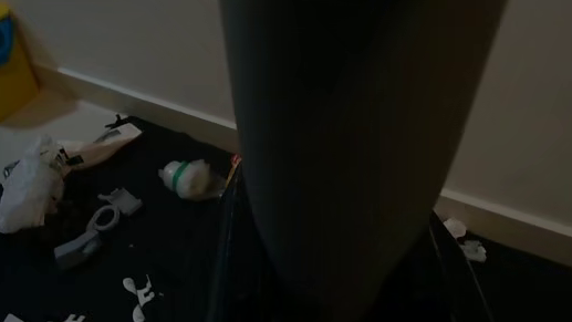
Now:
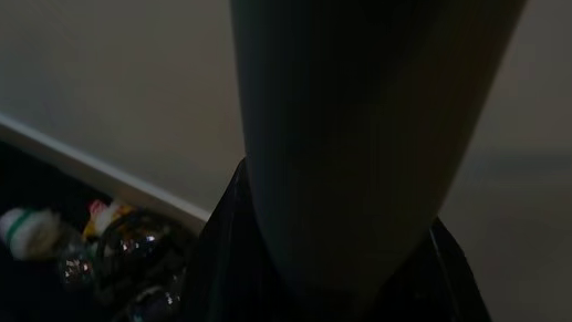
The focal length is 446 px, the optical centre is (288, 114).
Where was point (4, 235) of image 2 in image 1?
[170, 181]
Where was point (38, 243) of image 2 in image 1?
[196, 187]
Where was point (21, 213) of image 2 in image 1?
[179, 164]
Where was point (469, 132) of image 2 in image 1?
on the gripper
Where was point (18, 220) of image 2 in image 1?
[179, 169]
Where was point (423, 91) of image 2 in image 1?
on the gripper
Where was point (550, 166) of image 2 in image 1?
out of view
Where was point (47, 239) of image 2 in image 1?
[203, 183]
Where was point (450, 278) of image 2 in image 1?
on the gripper
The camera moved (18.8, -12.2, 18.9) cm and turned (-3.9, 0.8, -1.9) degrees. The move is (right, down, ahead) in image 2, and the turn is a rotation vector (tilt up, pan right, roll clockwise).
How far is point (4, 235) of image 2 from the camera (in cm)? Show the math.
Match in image 1: (170, 181)
Lens distortion: small
Without the rotation = (170, 181) rotated by (3.9, -0.8, 1.9) degrees = (163, 146)
Disparity in x = 163 - 4 = 159 px
Pixels from centre = 163 - 288 = -125 px
Depth = (focal length * move right - pixels from centre * move ahead) / disparity = (446 * 18.8 - (-125) * 18.9) / 159 = (8384.8 - (-2362.5)) / 159 = 10747.3 / 159 = 67.6 cm
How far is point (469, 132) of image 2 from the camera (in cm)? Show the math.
Match in image 1: it moves with the camera, so can't triangulate
Depth ≈ 6.5 cm
